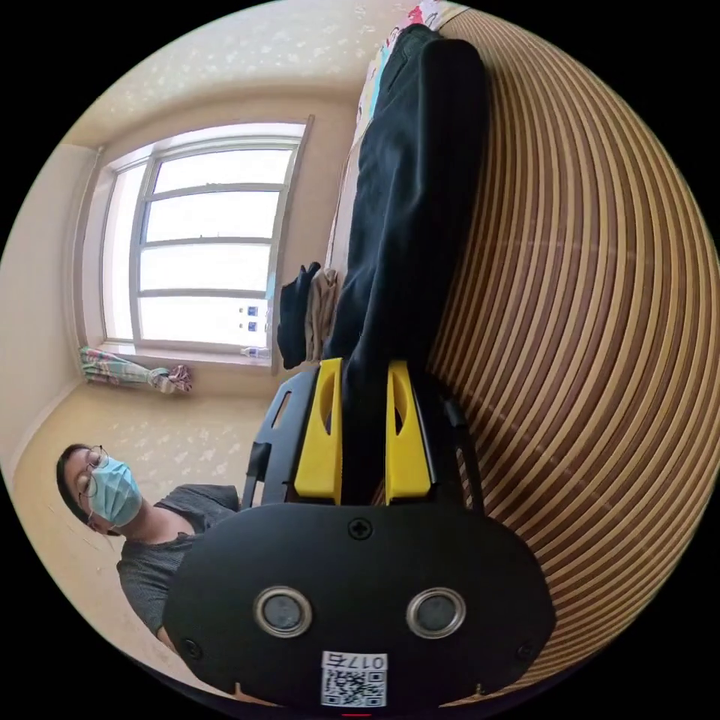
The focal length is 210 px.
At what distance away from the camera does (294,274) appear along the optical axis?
60.71 inches
